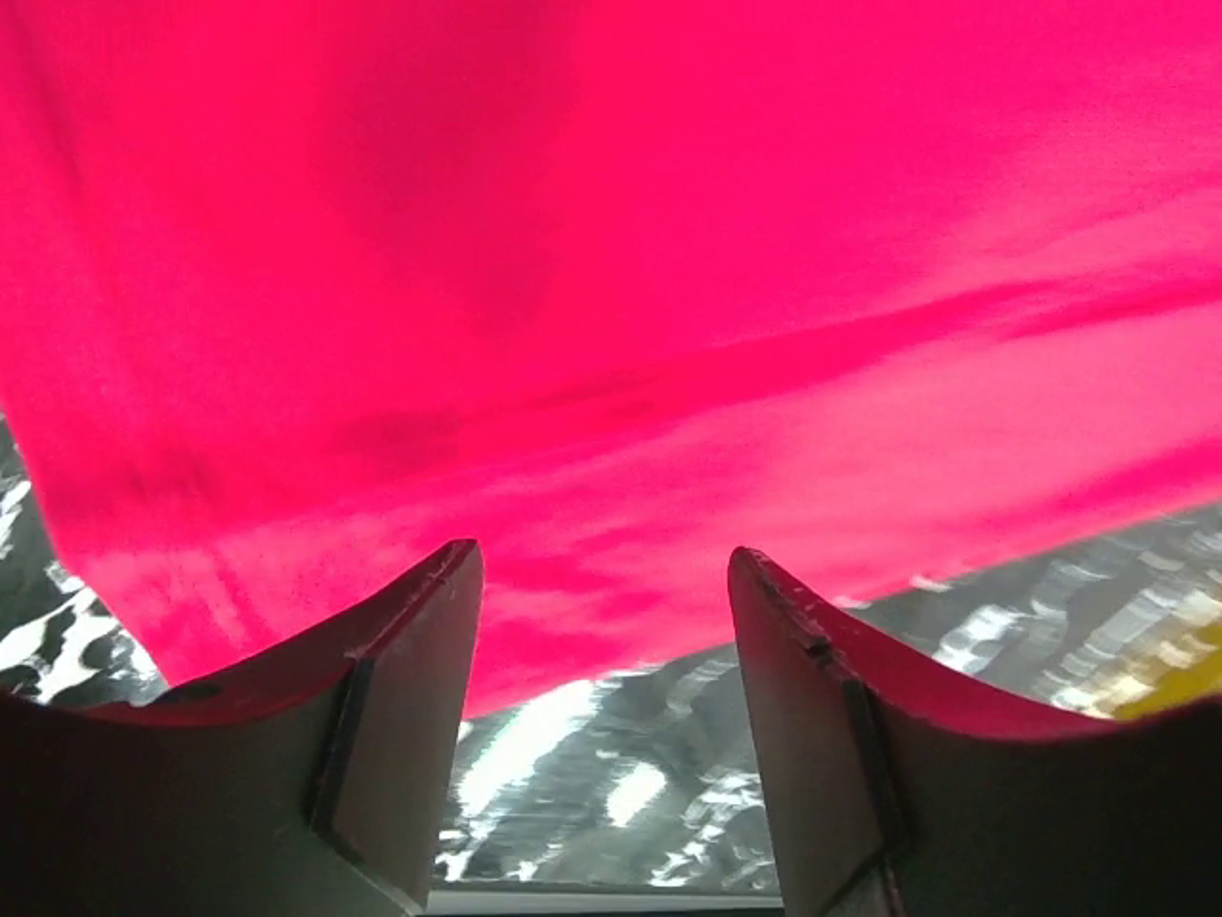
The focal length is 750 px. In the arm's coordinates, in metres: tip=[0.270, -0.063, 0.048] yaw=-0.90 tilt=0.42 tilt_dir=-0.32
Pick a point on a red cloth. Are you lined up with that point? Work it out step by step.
Red cloth: pixel (621, 291)
Where the gripper would land: (547, 451)
Offset right in the picture ≈ 0.018 m
Offset up in the picture ≈ 0.039 m
Picture right, in the arm's axes = (cos(yaw), sin(yaw)) = (cos(-0.90), sin(-0.90)) = (0.622, -0.783)
Picture up, in the arm's axes = (-sin(yaw), cos(yaw)) = (0.783, 0.622)
Move = offset right × picture right + offset up × picture up = 0.018 × (0.622, -0.783) + 0.039 × (0.783, 0.622) = (0.042, 0.010) m
New position = tip + move = (0.270, -0.063) + (0.042, 0.010) = (0.312, -0.053) m
Length of the move = √(0.042² + 0.010²) = 0.043 m
Lined up (within 0.02 m)? 0.043 ≥ 0.02, so no
